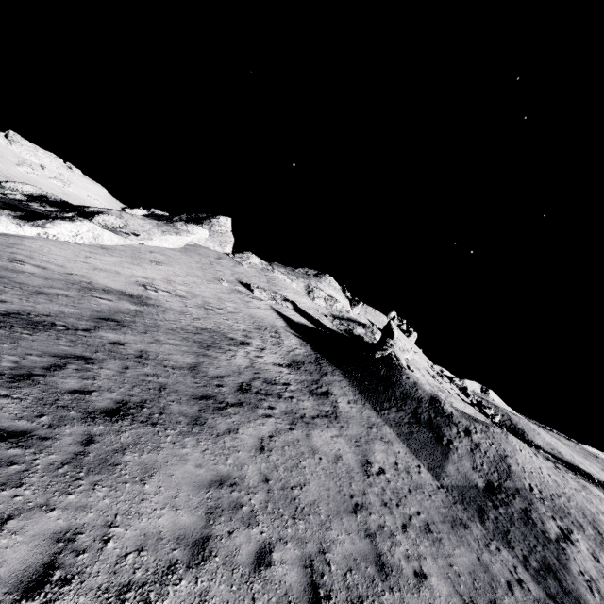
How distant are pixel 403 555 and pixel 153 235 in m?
30.9

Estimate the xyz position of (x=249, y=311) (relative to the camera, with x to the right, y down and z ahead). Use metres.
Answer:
(-4.51, 0.85, 25.98)

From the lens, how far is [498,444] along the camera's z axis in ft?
58.2

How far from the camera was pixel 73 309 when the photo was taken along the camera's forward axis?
12.2m

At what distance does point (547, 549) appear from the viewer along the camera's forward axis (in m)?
10.6

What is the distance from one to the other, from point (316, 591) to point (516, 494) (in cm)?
1334

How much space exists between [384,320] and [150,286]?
184 feet

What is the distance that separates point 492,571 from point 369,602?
17.2 feet

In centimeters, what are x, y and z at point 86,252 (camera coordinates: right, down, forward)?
(-1388, -319, 1944)

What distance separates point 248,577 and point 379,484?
6.55 metres

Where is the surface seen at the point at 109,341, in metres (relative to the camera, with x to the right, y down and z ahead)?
(-7.16, 1.45, 11.20)

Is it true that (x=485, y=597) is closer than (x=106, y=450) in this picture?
No

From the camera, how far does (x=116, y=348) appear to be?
10945mm

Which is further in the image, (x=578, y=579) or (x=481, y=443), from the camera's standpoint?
(x=481, y=443)

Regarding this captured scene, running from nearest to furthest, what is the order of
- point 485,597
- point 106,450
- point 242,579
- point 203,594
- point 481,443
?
point 203,594, point 242,579, point 106,450, point 485,597, point 481,443

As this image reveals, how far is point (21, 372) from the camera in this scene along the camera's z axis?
723cm

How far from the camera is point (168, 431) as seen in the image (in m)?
7.70

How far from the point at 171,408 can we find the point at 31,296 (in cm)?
777

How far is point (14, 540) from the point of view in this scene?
387 centimetres

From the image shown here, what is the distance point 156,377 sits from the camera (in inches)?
403

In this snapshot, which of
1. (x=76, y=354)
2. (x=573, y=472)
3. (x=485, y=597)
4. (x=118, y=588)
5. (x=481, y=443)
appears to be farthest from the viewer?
(x=573, y=472)

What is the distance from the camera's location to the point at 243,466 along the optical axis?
7785mm

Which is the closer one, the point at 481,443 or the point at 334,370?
the point at 481,443
